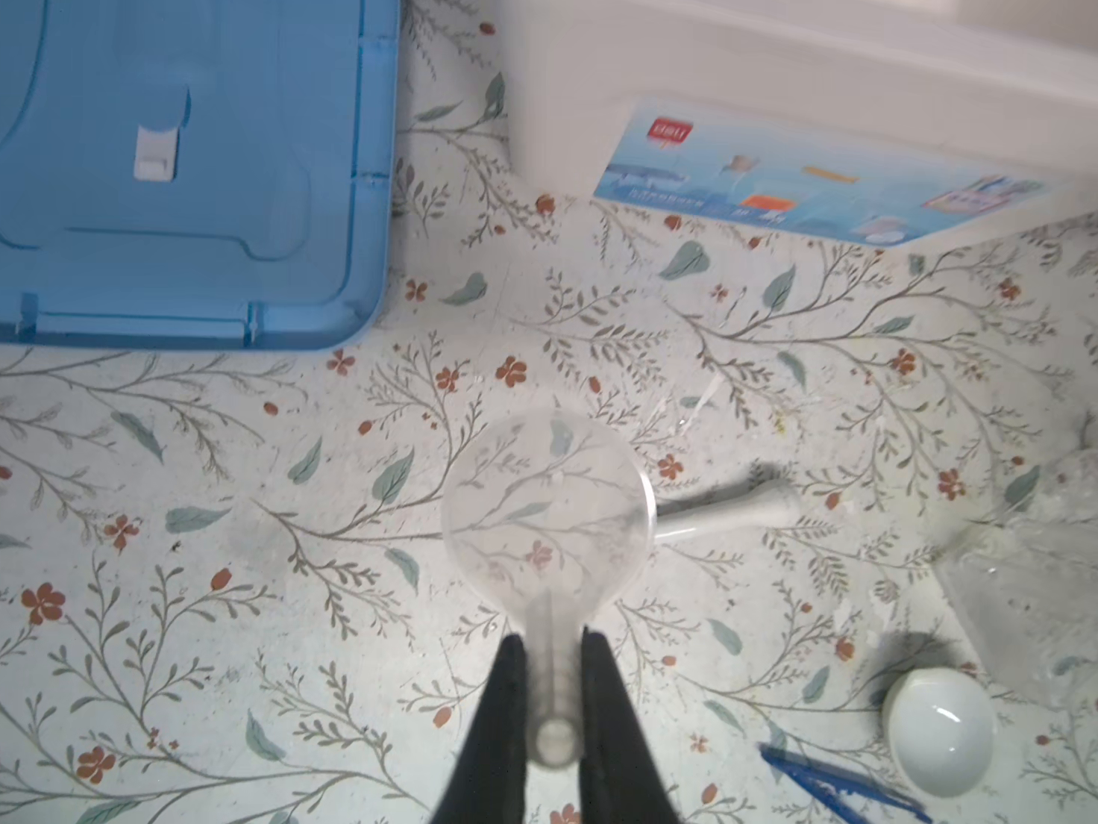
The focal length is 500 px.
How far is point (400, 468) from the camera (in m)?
0.273
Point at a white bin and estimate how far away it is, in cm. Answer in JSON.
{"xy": [1059, 57], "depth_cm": 13.5}
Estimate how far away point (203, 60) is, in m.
0.272
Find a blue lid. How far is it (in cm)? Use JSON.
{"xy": [84, 63], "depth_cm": 26.4}
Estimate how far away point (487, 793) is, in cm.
6.1
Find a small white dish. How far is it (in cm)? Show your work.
Location: (940, 719)
Endpoints: (887, 742), (996, 721)
Apparent span = √((996 − 887)² + (742 − 721)²) = 111 px
Real span ≈ 6.3 cm
Depth = focal length × real span ÷ apparent span = 500 × 6.3 ÷ 111 = 28.4 cm
